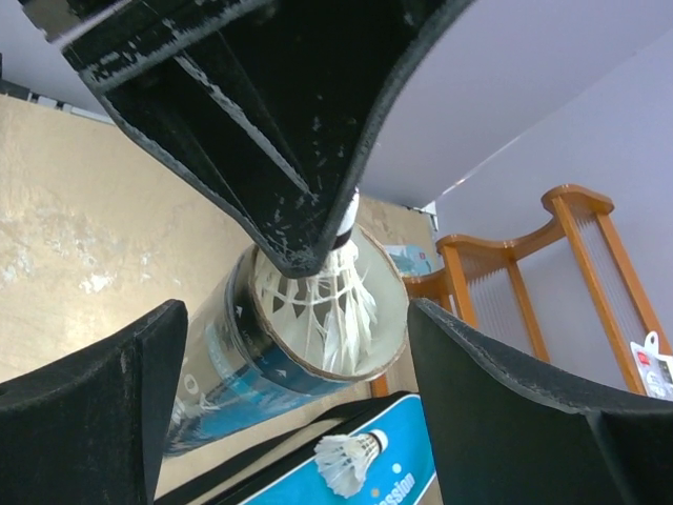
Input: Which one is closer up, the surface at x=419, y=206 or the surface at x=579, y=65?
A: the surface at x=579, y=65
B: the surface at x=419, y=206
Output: A
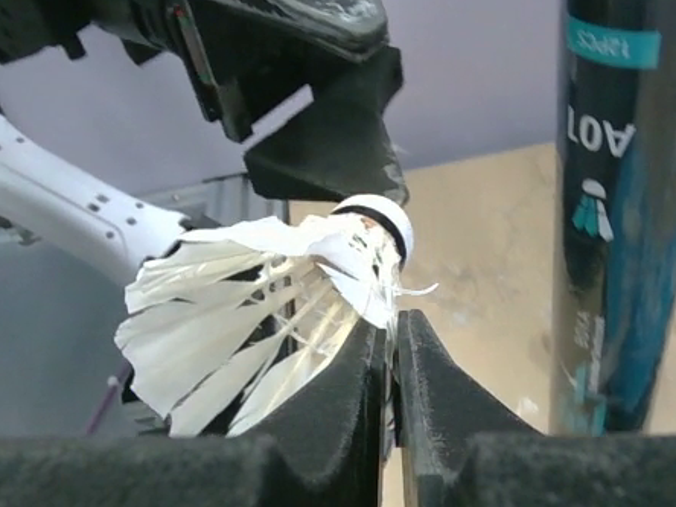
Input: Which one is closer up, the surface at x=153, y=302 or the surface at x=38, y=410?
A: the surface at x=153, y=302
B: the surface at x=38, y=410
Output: A
